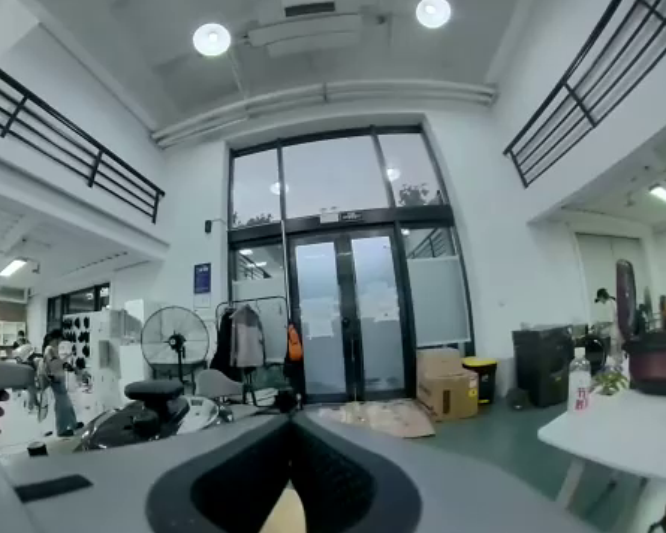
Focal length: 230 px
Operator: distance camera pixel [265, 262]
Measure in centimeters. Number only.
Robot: 334.8
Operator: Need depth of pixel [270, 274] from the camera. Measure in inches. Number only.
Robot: 129.6
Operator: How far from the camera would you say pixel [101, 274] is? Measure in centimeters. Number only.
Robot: 301.3
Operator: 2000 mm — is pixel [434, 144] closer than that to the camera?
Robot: no
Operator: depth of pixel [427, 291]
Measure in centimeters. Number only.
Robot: 325.7
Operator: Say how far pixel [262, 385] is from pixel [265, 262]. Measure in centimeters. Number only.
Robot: 185.4
